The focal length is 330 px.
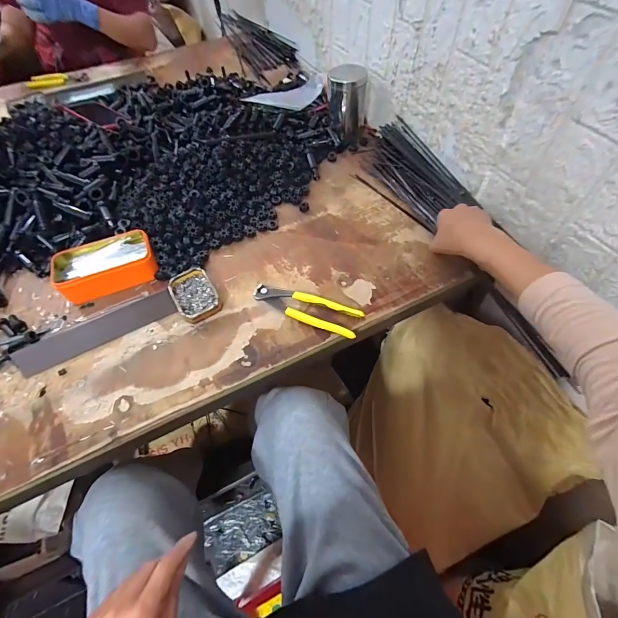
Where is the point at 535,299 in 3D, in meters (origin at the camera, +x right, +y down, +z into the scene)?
(0.238, -0.010, 0.351)

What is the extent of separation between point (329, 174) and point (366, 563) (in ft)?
2.10

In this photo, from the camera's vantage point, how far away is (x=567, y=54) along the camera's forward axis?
378 millimetres

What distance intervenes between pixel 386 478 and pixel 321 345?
0.49 meters

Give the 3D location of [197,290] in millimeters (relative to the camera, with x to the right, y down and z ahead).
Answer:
(-175, -30, 524)

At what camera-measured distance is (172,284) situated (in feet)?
1.71

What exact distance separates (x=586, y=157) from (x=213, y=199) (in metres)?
0.54

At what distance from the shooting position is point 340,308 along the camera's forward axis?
490 mm

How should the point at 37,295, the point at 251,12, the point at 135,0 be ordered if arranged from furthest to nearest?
the point at 251,12
the point at 135,0
the point at 37,295

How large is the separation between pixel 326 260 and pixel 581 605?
556 millimetres

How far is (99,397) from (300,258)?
0.35 metres

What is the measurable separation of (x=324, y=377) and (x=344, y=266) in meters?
0.70

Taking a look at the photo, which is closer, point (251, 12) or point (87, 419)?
point (87, 419)

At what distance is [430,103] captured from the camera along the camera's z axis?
57.9cm

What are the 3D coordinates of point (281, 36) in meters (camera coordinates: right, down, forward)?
(-0.081, -0.793, 0.970)

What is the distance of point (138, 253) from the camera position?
55.5 cm

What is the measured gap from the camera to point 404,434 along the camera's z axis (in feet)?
2.47

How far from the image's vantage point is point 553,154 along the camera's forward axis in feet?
1.42

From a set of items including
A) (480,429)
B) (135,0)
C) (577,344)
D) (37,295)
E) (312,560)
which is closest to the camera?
(577,344)

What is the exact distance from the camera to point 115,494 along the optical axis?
413 millimetres

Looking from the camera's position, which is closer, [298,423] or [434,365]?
[298,423]

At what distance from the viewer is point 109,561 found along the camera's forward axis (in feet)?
1.28

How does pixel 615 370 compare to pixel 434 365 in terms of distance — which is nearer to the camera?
pixel 615 370
